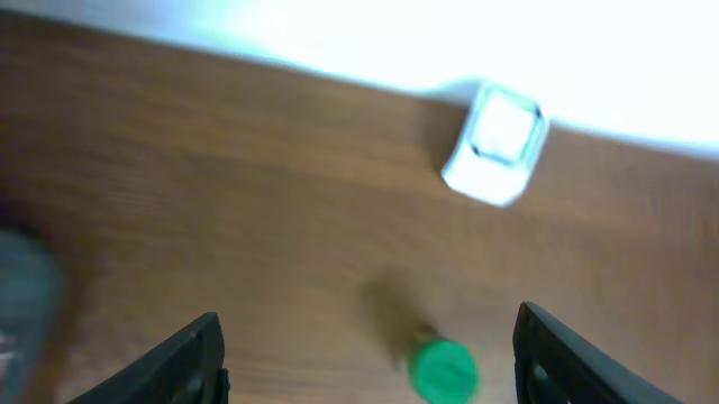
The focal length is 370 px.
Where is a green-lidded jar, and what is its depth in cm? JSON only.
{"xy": [440, 363], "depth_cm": 37.4}
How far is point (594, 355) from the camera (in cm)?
6.4
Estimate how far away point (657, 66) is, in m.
0.41
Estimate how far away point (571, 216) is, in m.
0.52
